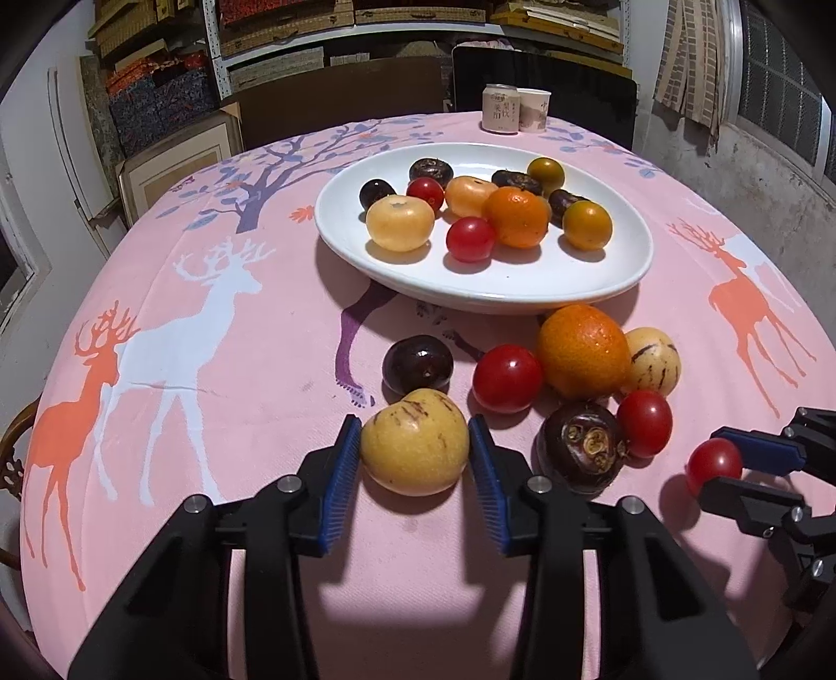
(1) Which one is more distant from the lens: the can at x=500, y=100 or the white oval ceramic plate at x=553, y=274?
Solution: can
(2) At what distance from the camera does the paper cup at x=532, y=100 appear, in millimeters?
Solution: 410
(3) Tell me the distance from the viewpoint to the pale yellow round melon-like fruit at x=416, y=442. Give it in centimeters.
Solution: 10.0
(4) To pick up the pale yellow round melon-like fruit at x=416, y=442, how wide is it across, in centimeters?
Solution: 3.8
